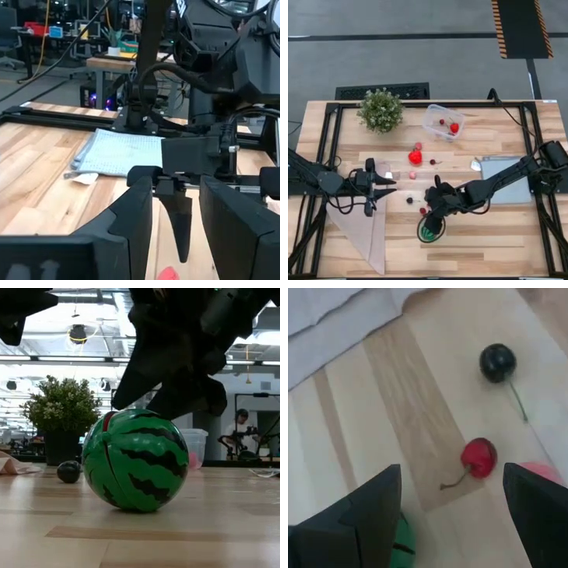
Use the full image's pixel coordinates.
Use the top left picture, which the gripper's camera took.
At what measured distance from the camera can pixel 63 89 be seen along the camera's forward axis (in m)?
4.225

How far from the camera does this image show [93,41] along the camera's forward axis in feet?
14.068

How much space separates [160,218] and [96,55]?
199.5 centimetres

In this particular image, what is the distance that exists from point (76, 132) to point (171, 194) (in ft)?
1.634

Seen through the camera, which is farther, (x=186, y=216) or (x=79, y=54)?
(x=79, y=54)

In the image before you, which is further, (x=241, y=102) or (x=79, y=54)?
(x=79, y=54)

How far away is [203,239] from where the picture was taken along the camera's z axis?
38.3 cm

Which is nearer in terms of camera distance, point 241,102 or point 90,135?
point 241,102

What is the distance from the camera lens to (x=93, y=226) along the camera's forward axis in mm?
63

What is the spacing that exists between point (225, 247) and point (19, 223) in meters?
0.391

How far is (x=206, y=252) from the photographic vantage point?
361 mm

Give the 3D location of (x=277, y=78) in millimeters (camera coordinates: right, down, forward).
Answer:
(114, -50, 203)

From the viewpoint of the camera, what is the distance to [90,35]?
4278 millimetres

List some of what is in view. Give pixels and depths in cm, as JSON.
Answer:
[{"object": "flat grey-blue square sheet", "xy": [121, 151], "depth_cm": 60.2}, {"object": "pale wooden table", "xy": [47, 168], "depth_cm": 53.7}]

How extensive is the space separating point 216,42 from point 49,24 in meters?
4.709

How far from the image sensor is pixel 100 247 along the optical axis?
38 mm

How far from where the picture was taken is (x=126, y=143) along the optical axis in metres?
0.639

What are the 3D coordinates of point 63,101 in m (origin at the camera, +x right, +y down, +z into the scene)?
(-1.069, -0.543, 3.619)
